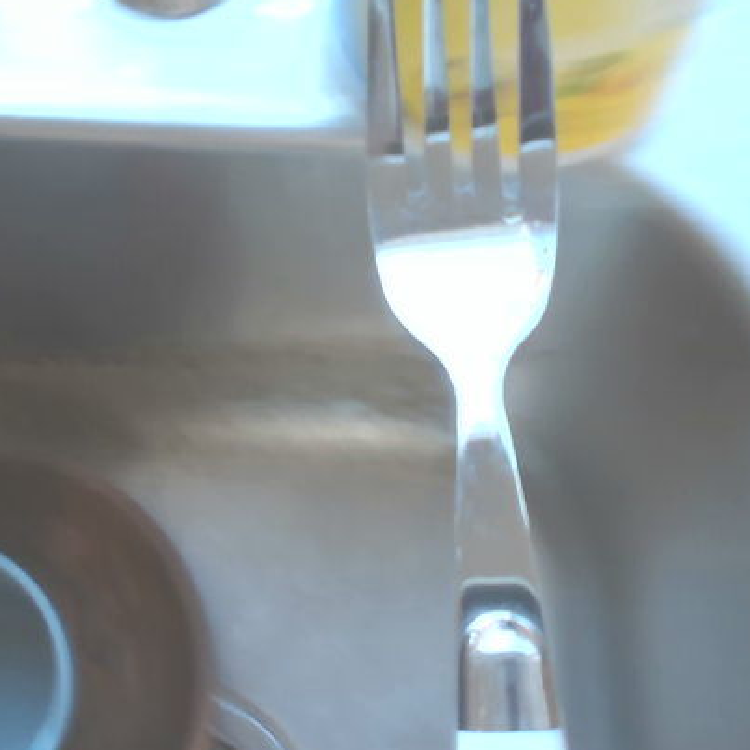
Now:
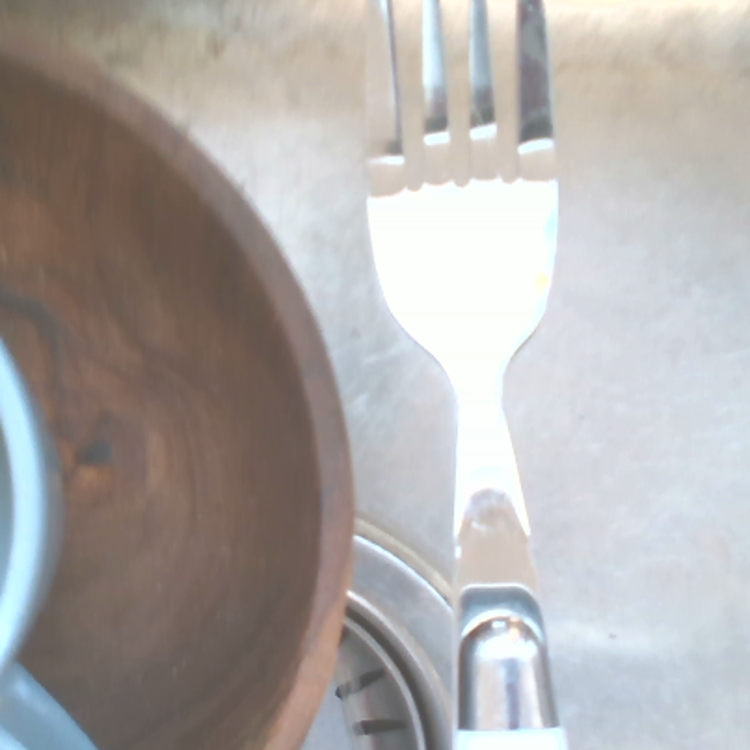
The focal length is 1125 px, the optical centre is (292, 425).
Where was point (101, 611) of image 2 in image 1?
[96, 740]
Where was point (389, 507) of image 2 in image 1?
[251, 692]
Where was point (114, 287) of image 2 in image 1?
[113, 576]
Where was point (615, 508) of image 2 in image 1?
[369, 697]
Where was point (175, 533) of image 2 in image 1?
[136, 701]
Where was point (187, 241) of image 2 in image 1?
[146, 559]
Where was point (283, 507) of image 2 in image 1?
[185, 690]
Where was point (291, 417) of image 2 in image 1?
[189, 646]
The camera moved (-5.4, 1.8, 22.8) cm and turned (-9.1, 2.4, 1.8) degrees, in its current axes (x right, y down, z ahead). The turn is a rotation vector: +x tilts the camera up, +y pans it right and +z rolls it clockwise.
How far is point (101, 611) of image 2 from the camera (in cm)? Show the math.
Match in image 1: (96, 740)
Lens distortion: small
Corrected for the turn = (96, 740) rotated by (9.1, -2.4, -1.8) degrees = (61, 562)
Parallax in y = 562 - 611 = -49 px
Pixels from centre = 562 - 425 = 137 px
Depth = (focal length * move down - pixels from centre * move ahead) / parallax = (1125 * 1.8 - 137 * 22.8) / (-49) = (2025 - 3123.6) / (-49) = -1098.6 / (-49) = 22.4 cm
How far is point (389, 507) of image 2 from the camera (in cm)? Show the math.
Match in image 1: (251, 692)
Lens distortion: small
Corrected for the turn = (251, 692) rotated by (9.1, -2.4, -1.8) degrees = (211, 511)
Parallax in x = 211 - 389 = -178 px
Pixels from centre = 211 - 292 = -81 px
Depth = (focal length * move right - pixels from centre * move ahead) / parallax = (1125 * (-5.4) - (-81) * 22.8) / (-178) = (-6075 - (-1846.8)) / (-178) = -4228.2 / (-178) = 23.8 cm
